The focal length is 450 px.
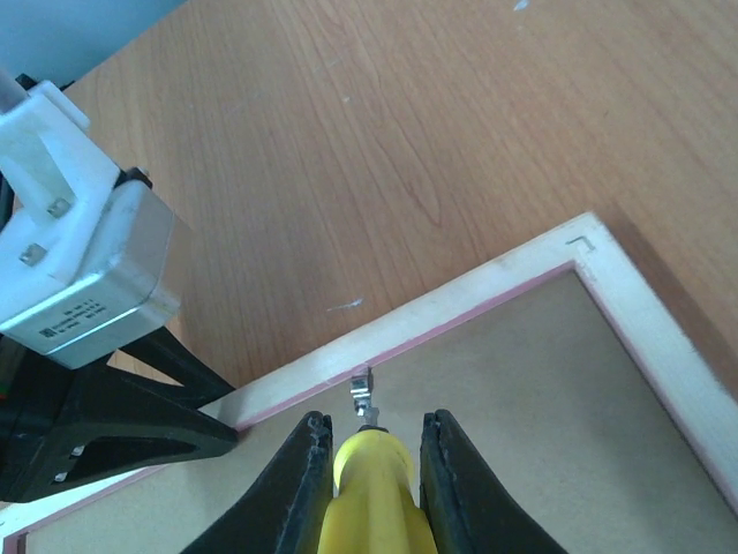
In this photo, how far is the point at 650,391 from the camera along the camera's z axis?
0.512 feet

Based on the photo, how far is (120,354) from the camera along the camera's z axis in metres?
0.258

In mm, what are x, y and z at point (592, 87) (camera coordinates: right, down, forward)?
(103, -87, 206)

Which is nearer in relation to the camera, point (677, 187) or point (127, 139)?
point (677, 187)

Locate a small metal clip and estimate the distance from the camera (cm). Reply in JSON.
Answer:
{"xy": [362, 390], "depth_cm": 18.4}

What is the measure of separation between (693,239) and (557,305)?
0.054m

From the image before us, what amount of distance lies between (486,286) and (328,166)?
0.120 metres

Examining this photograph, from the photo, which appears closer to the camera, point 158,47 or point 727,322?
point 727,322

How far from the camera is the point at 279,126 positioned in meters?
0.285

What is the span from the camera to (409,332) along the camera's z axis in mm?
192

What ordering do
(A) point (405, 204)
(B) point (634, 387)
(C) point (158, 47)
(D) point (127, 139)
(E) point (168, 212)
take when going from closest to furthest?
(E) point (168, 212)
(B) point (634, 387)
(A) point (405, 204)
(D) point (127, 139)
(C) point (158, 47)

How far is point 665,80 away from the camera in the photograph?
19.3 centimetres

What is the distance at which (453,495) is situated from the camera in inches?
2.43

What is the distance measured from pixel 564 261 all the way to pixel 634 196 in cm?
4.2

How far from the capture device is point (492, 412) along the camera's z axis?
6.89 inches

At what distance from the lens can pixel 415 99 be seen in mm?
247

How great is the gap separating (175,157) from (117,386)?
0.684 ft

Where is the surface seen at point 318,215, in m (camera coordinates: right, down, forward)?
(-0.027, -0.032, 0.246)

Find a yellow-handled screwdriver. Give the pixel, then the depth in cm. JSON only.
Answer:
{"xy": [369, 485], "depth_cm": 8.5}
